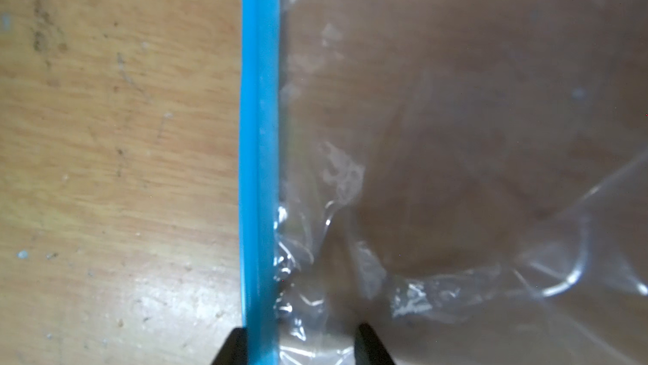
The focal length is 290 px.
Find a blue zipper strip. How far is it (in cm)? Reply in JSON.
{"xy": [258, 284], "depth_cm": 9.4}
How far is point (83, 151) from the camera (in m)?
0.10
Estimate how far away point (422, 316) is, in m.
0.09
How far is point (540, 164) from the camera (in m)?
0.08
